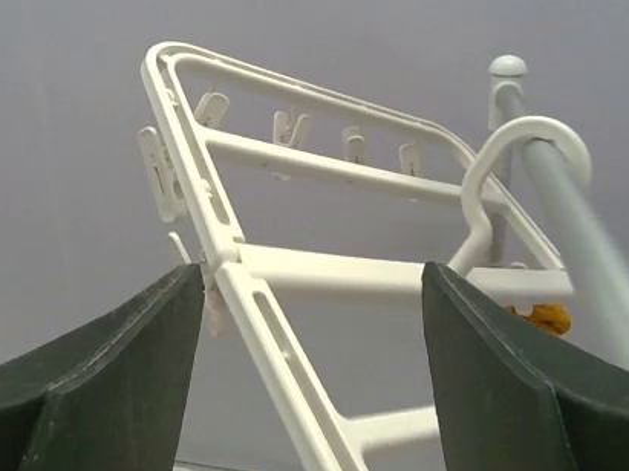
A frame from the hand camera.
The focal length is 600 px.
<question>how far between point [118, 265] and point [153, 428]
Answer in centimeters.</question>
<answer>71.2 cm</answer>
<question>From where this photo was taken, how far away is point [421, 360] (centimeters)?</question>
<answer>73.8 cm</answer>
<question>Roughly how far is point [71, 454] from point [421, 360] in the actual scene (centimeters)?</question>
<answer>69.5 cm</answer>
